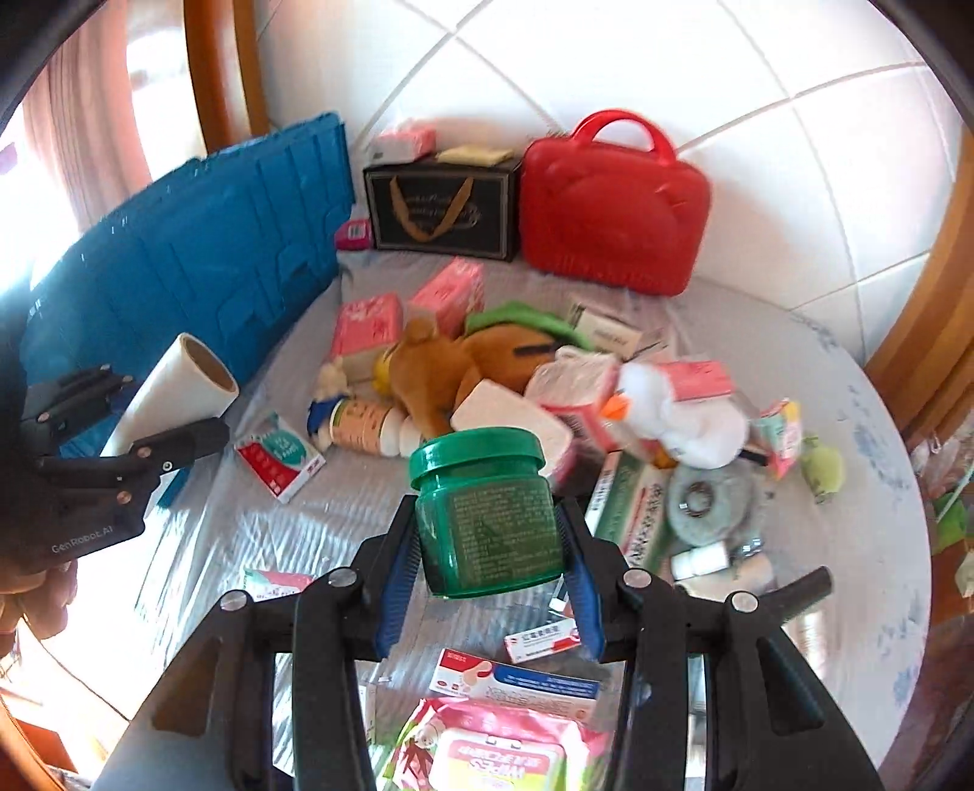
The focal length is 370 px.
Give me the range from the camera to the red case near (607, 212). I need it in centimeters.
47.2 centimeters

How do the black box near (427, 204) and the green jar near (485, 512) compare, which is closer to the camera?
the green jar

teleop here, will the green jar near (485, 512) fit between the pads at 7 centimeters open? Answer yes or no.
yes

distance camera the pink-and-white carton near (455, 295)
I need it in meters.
0.441 meters

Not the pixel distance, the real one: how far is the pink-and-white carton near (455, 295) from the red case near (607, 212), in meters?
0.264 meters

